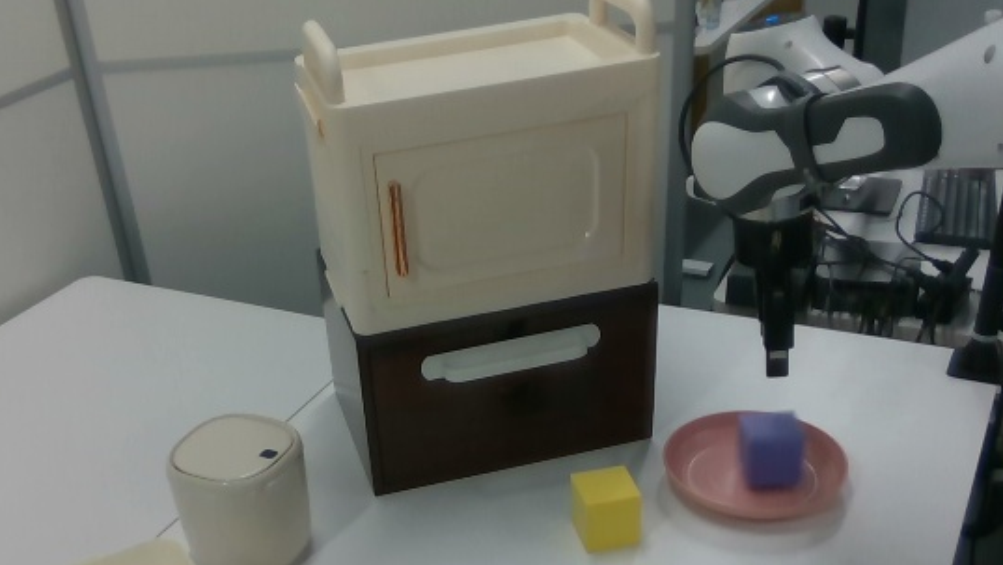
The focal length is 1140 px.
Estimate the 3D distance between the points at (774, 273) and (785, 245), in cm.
3.0
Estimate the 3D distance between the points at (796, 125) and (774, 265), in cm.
26.0
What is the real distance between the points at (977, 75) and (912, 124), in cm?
4.9
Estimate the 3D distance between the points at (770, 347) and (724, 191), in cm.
22.2
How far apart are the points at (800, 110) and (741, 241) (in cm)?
26.7
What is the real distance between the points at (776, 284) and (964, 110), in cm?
36.7
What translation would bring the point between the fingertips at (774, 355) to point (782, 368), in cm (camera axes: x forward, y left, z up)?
-5.1, 0.9, -1.6
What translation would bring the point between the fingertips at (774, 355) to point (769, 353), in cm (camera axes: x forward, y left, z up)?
-5.1, 2.2, -0.1
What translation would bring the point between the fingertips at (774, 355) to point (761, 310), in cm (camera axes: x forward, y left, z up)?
-6.1, 3.3, 4.2
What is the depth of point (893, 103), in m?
0.795
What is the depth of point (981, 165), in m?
0.794
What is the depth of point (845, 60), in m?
0.977
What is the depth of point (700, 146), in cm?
97.0
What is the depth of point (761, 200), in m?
0.955
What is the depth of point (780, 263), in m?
1.114
